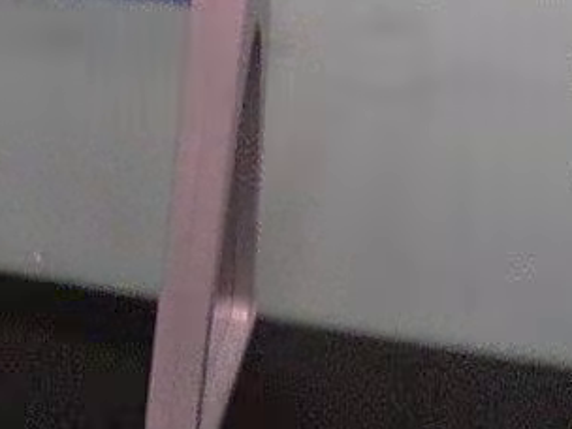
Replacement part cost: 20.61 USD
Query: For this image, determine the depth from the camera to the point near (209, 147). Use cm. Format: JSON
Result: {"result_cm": 27.6}
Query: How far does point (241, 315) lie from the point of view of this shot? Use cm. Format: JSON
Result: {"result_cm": 42.0}
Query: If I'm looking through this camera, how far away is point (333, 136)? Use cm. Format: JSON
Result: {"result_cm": 41.9}
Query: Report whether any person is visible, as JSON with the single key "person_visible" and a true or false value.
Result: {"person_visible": false}
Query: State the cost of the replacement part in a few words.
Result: 20.61 USD
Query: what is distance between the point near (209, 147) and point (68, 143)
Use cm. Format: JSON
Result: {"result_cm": 19.7}
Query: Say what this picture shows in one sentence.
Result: A long pinkish bar-like object stands nearly upright in front of a plain grey surface, with a dark area along the bottom.
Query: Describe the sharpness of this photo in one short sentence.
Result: The photo is blurry and grainy, with little fine detail.
